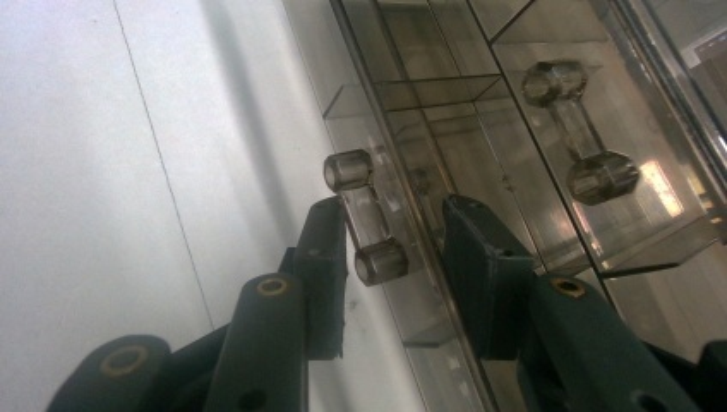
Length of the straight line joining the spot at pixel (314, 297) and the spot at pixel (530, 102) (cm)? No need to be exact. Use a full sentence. The distance of the spot at pixel (314, 297) from the spot at pixel (530, 102) is about 7 centimetres.
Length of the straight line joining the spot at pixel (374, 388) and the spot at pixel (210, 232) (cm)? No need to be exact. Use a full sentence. The distance of the spot at pixel (374, 388) from the spot at pixel (210, 232) is about 8 centimetres.
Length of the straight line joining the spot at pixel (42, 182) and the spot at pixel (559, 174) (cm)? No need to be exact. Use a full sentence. The distance of the spot at pixel (42, 182) from the spot at pixel (559, 174) is about 15 centimetres.
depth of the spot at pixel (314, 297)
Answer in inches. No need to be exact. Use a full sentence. The distance from the camera to the spot at pixel (314, 297) is 3 inches.
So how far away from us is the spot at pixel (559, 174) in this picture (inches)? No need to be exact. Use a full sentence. From the viewpoint of this photo, the spot at pixel (559, 174) is 4 inches away.
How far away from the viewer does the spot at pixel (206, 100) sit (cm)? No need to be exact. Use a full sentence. In this image, the depth of the spot at pixel (206, 100) is roughly 14 centimetres.
